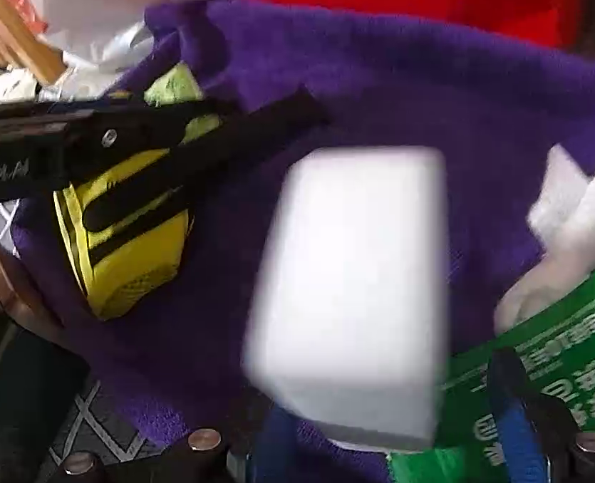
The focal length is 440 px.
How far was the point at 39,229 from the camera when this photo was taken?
0.240 m

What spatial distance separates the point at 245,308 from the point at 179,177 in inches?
2.79

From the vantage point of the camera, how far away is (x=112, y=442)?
0.599 feet

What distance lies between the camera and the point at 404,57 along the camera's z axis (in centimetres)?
20.5

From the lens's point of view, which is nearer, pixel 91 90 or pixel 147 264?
pixel 147 264

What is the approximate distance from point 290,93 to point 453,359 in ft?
0.536

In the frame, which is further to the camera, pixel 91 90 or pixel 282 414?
pixel 91 90

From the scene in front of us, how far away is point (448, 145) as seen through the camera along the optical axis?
186 millimetres

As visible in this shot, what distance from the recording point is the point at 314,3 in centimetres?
23.7

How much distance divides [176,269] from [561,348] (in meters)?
0.158

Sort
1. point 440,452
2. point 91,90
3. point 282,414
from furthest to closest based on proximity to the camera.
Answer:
1. point 91,90
2. point 440,452
3. point 282,414

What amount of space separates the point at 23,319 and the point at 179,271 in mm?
81

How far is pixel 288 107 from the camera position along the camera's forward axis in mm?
226

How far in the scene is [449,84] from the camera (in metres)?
0.196

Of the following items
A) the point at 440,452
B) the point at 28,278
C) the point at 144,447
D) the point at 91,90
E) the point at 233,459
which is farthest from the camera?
the point at 91,90

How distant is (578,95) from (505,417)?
5.47 inches

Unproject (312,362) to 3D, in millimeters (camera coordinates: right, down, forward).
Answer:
(2, 24, 87)

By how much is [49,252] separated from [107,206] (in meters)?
0.063

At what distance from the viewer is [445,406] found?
12.8 centimetres

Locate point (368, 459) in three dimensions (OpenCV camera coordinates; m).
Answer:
(0.022, 0.077, 0.139)

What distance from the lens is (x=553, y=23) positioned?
0.156 metres

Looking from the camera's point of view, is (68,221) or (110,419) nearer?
(110,419)

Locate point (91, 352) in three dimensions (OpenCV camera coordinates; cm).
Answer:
(-9.0, 4.6, 17.0)
